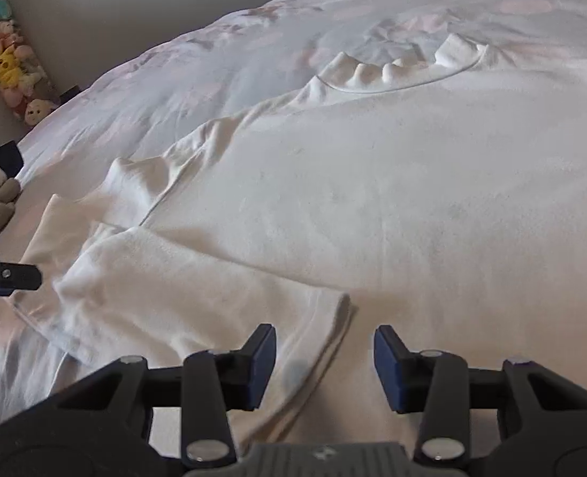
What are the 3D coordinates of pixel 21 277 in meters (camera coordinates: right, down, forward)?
(-0.200, 0.028, 0.244)

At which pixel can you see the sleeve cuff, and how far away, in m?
(328, 334), 0.189 m

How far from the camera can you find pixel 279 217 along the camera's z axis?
0.859 ft

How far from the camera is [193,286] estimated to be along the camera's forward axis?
9.75 inches

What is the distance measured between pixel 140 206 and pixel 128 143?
0.181 meters

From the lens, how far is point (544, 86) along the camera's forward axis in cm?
25.9

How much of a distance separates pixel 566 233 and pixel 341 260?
0.407 feet

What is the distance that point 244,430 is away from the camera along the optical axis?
0.551 feet

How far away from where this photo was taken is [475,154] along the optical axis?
23.4 centimetres

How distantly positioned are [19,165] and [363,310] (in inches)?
26.45

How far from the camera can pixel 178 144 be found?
39.9cm

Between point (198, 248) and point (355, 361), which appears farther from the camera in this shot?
point (198, 248)

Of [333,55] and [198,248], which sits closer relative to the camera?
[198,248]

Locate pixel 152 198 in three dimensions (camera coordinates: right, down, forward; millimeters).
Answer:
(-128, -36, 347)

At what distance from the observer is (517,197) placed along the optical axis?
200mm

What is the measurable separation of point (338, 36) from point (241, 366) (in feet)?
1.667

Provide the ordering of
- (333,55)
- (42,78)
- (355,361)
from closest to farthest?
(355,361) → (333,55) → (42,78)

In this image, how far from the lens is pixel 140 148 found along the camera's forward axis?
453 millimetres
